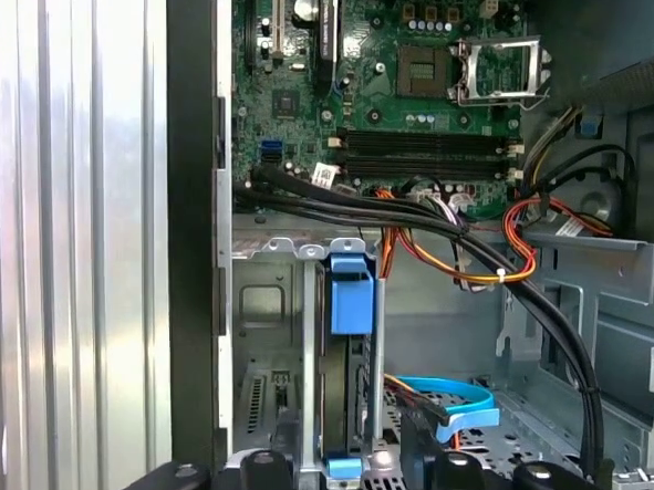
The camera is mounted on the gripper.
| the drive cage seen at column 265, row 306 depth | 371 mm. |
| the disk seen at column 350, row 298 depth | 219 mm. |
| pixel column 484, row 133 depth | 367 mm. |
